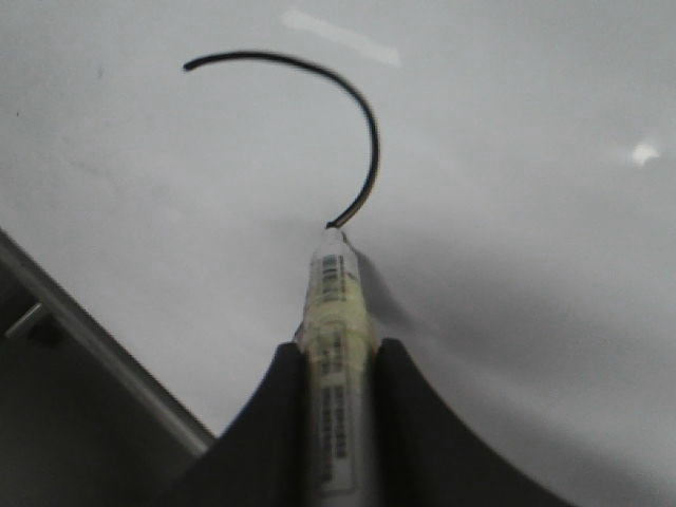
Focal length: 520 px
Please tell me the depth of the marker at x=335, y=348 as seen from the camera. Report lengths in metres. 0.100
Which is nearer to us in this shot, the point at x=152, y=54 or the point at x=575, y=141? point at x=575, y=141
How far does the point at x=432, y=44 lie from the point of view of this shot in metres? 0.147
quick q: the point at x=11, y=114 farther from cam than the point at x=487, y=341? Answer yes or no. yes
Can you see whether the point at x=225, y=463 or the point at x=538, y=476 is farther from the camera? point at x=538, y=476
